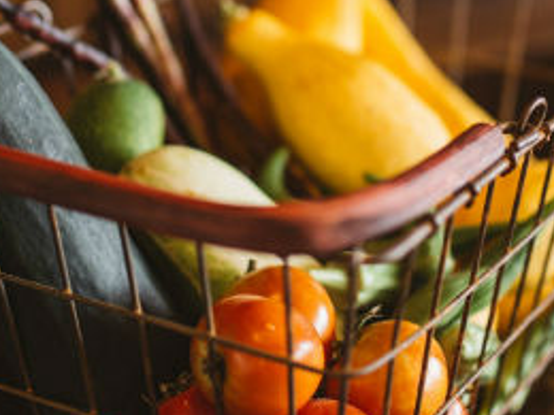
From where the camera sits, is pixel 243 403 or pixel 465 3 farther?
pixel 465 3

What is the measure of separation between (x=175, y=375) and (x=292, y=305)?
0.09 meters

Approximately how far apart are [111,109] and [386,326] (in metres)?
0.20

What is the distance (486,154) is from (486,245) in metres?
0.19

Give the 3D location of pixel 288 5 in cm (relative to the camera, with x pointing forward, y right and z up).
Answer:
(72, 1, 13)

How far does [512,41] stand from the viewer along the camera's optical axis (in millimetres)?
1274

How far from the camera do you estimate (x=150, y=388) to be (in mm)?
448

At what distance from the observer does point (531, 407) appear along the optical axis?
632 mm

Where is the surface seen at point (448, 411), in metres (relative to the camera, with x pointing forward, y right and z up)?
(0.48, 0.07, -0.09)

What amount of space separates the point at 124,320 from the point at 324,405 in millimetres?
96

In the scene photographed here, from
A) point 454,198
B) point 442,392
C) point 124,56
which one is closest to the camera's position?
point 454,198

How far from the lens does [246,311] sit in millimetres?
411

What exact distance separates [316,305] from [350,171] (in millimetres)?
221

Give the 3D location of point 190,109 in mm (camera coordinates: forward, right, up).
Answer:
(673, -50, 58)

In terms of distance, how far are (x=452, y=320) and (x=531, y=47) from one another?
2.68ft

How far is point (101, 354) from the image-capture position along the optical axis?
0.48m

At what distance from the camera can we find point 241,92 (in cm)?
72

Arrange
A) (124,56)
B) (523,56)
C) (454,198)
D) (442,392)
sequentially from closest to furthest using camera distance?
1. (454,198)
2. (442,392)
3. (124,56)
4. (523,56)

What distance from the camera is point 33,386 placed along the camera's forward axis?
0.51 m

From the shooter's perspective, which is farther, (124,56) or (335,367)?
(124,56)

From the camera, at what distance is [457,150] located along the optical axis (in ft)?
1.23

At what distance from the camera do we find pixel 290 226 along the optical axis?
34 centimetres
